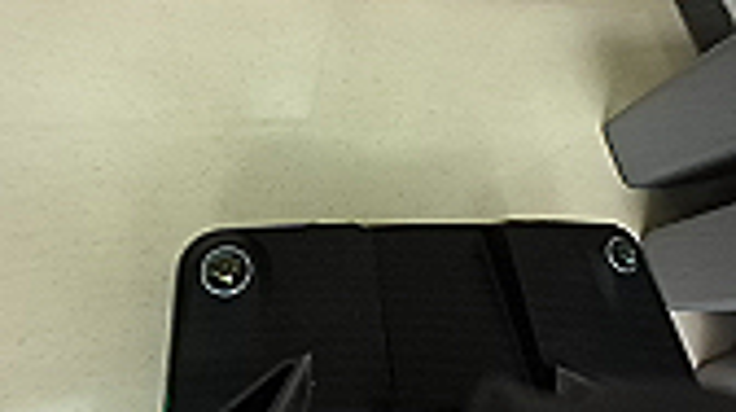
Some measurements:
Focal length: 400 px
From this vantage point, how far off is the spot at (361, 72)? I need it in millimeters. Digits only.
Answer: 921
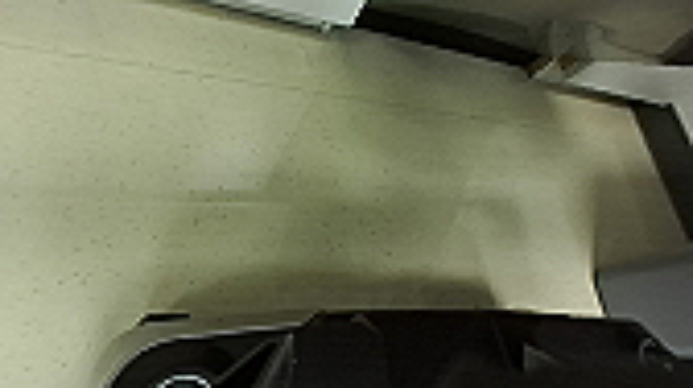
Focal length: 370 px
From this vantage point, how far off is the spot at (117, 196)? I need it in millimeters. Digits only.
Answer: 572
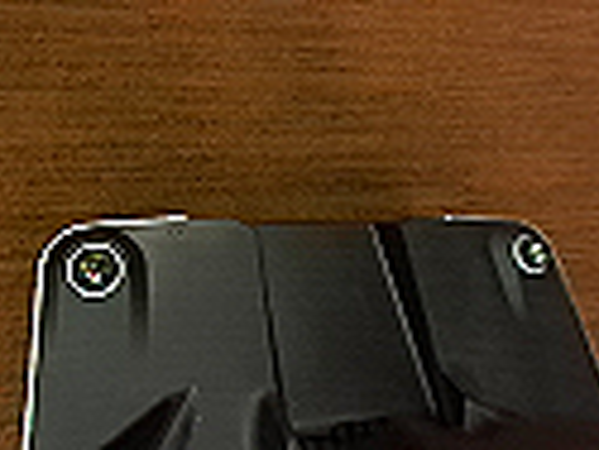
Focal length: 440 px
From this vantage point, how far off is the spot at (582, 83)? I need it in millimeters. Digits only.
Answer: 1089
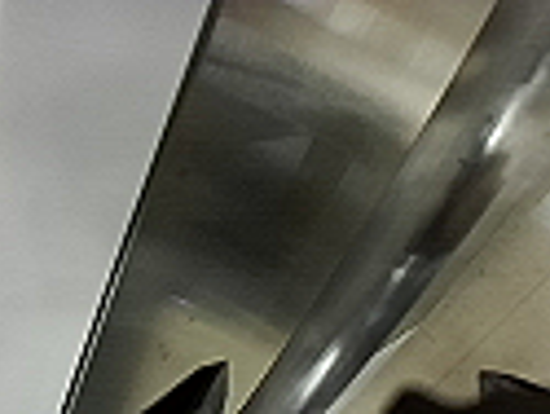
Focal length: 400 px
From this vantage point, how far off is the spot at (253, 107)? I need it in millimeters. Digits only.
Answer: 138
